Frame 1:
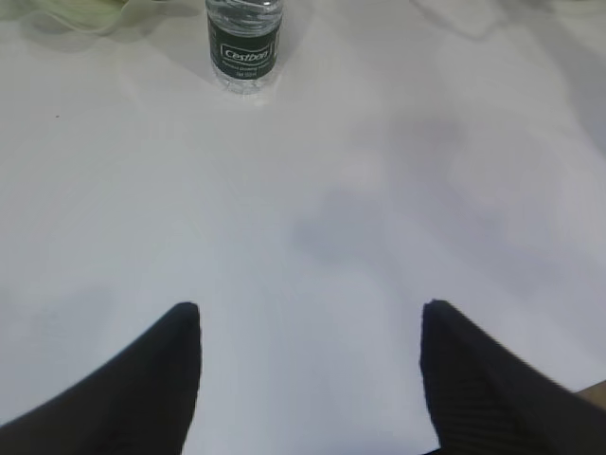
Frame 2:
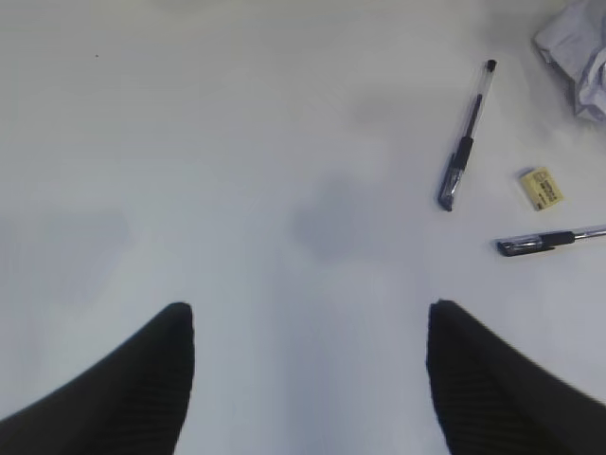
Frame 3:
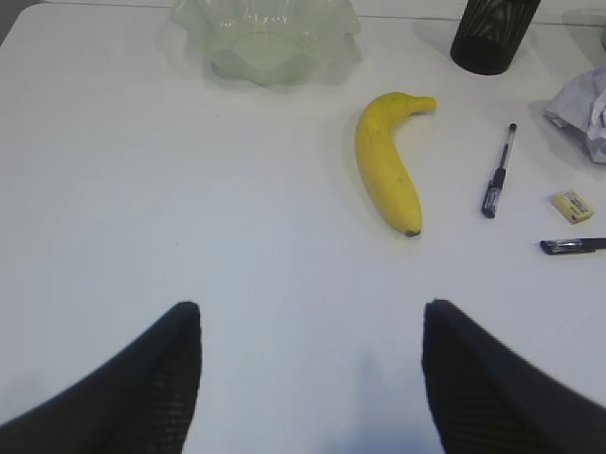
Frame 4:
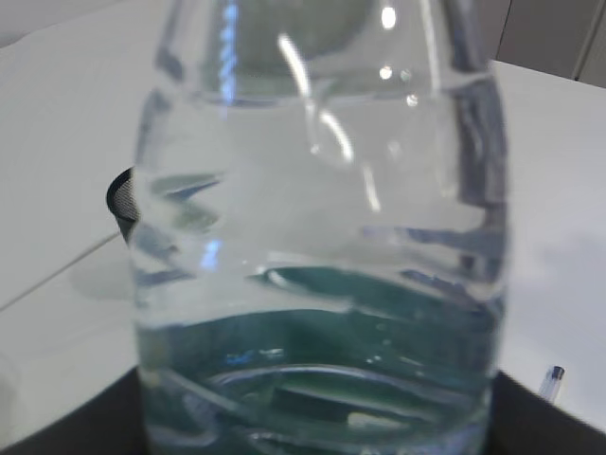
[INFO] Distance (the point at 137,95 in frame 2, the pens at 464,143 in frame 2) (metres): 0.267
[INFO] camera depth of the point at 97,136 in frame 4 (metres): 0.618
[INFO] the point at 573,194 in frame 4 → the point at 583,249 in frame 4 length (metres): 0.083
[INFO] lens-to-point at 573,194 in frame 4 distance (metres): 0.507
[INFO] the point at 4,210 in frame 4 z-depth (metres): 0.514
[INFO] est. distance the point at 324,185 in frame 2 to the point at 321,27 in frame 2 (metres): 0.142
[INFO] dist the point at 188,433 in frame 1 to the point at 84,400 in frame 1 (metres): 0.285
